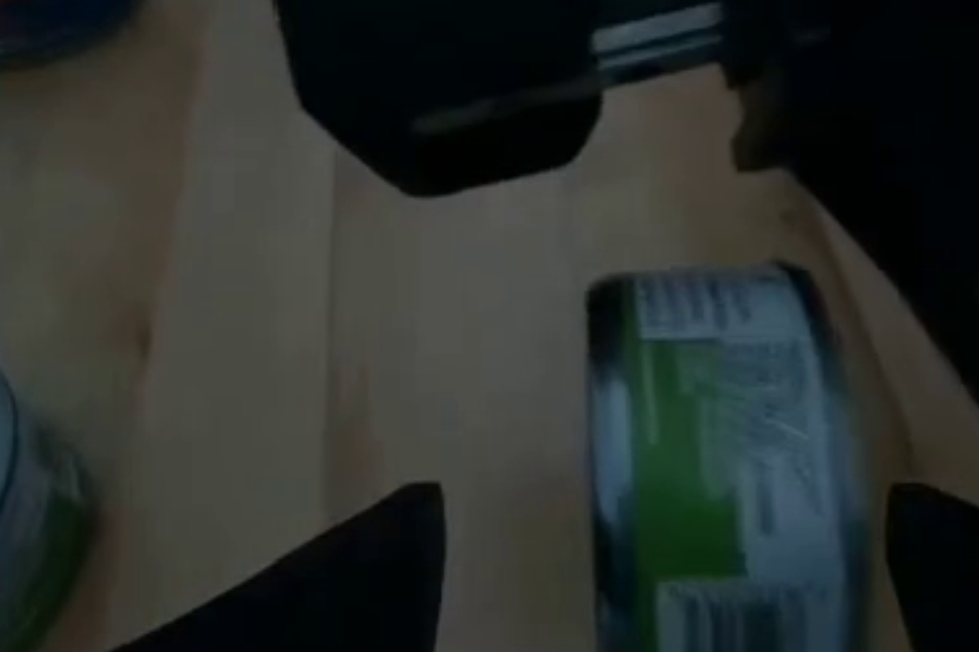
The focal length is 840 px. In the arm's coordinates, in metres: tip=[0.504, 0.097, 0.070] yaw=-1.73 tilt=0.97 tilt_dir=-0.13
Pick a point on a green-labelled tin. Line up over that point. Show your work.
Green-labelled tin: pixel (728, 484)
Spot straight below the gripper: (672, 512)
Gap right in the picture ≈ 0.007 m
Gap up in the picture ≈ 0.001 m
Picture right, in the arm's axes = (cos(yaw), sin(yaw)) = (cos(-1.73), sin(-1.73)) = (-0.159, -0.987)
Picture up, in the arm's axes = (-sin(yaw), cos(yaw)) = (0.987, -0.159)
Move = gap right × picture right + gap up × picture up = 0.007 × (-0.159, -0.987) + 0.001 × (0.987, -0.159) = (0.000, -0.007) m
Goal = tip + move = (0.504, 0.097) + (0.000, -0.007) = (0.504, 0.090) m
Distance to move = √(0.000² + (-0.007)²) = 0.007 m
Already lined up (within 0.02 m)? 0.007 < 0.02, so yes
